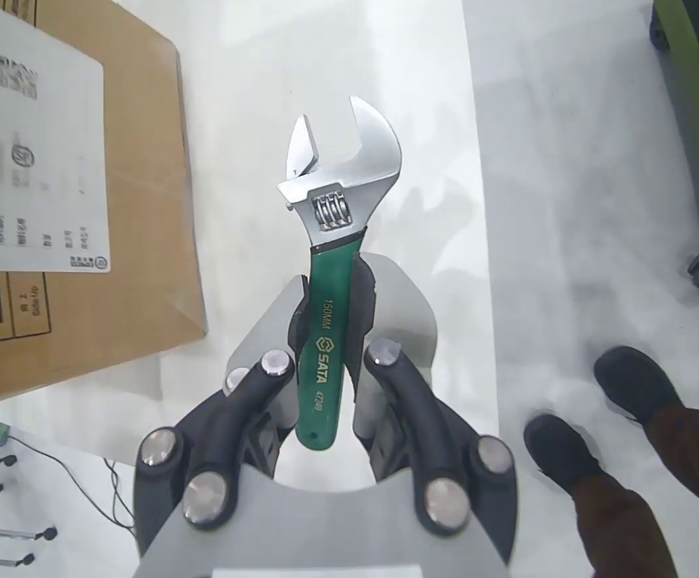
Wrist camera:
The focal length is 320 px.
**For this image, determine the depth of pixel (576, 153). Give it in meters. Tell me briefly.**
In this image, the depth of pixel (576, 153) is roughly 0.676 meters.

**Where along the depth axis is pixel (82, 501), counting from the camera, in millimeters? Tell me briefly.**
Pixel (82, 501) lies at roughly 1345 millimeters from the camera.

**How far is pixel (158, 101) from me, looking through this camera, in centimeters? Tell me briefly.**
Looking through the camera, pixel (158, 101) is about 21.7 centimeters away.

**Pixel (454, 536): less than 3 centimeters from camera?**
No

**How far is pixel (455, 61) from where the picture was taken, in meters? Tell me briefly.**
From the lens, pixel (455, 61) is about 0.170 meters away.

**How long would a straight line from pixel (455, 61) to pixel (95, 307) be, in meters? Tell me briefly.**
A string stretched from pixel (455, 61) to pixel (95, 307) would measure 0.243 meters.

